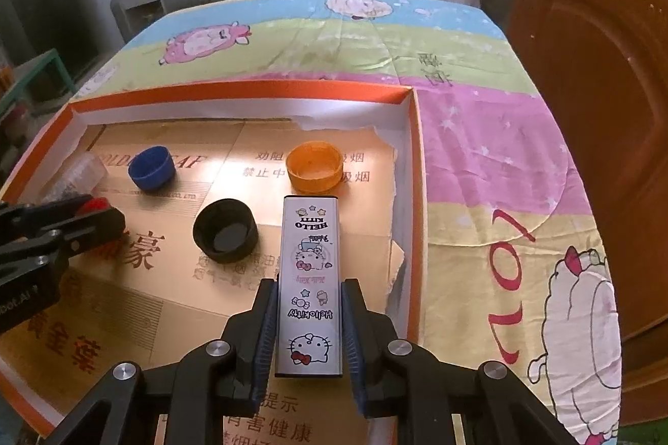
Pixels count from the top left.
### To place the blue cap at (152, 170) at the white cartoon-printed box at (310, 350), would a person move it down or up in the picture?
down

### Given that the blue cap at (152, 170) won't move, must the white cartoon-printed box at (310, 350) go left or right to reach it?
left

### Can you confirm whether the white cartoon-printed box at (310, 350) is narrower than 0.4 inches? True or false?
False.

### which way does the orange-rimmed cardboard tray at (144, 300) need to move to get to the white cartoon-printed box at (310, 350)? left or right?
right

### Against the blue cap at (152, 170), is the orange-rimmed cardboard tray at (144, 300) down or up in the picture?
down

### Okay, so there's the white cartoon-printed box at (310, 350). Is the blue cap at (152, 170) closer to the camera than that, or farther?
farther

